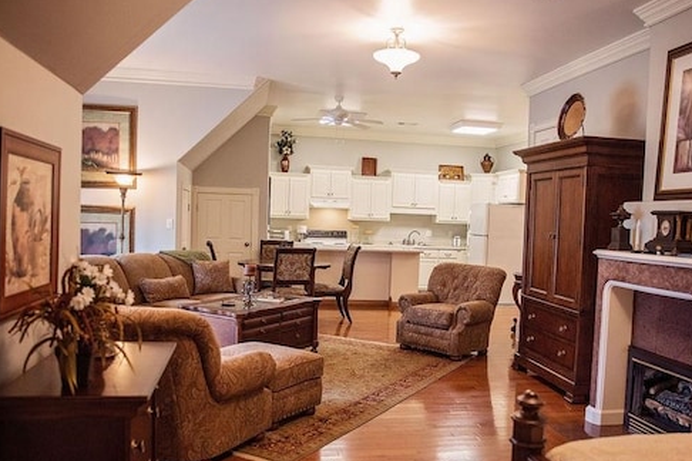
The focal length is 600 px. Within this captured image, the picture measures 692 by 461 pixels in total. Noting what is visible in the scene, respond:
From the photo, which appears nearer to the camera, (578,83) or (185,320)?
(185,320)

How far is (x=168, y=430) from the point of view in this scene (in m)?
3.11

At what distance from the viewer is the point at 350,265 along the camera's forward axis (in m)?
7.62

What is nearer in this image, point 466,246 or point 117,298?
point 117,298

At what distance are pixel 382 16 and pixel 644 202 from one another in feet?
7.63

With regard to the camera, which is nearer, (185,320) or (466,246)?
(185,320)

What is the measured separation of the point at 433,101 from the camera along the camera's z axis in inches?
306

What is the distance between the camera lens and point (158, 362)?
2360 millimetres

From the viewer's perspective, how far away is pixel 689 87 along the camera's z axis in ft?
12.3

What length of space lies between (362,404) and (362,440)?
0.70 meters

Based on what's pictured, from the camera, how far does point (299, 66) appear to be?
622 cm

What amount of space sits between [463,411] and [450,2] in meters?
2.93

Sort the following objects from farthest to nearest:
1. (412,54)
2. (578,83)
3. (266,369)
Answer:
(578,83) > (412,54) > (266,369)

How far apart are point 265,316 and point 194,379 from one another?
2.13 m

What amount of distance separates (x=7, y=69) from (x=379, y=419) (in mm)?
3089

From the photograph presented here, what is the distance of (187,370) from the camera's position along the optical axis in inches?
118

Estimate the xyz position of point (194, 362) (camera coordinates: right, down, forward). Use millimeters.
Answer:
(-761, 662, 3009)

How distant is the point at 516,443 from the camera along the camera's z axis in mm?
1910

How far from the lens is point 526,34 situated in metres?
4.90

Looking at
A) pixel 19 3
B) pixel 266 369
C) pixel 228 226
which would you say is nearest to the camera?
pixel 19 3

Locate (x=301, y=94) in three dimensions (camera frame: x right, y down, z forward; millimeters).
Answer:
(-563, -1710, 7628)

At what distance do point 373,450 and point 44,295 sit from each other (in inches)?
81.8

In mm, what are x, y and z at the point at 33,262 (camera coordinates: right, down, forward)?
(-1178, 122, 2285)
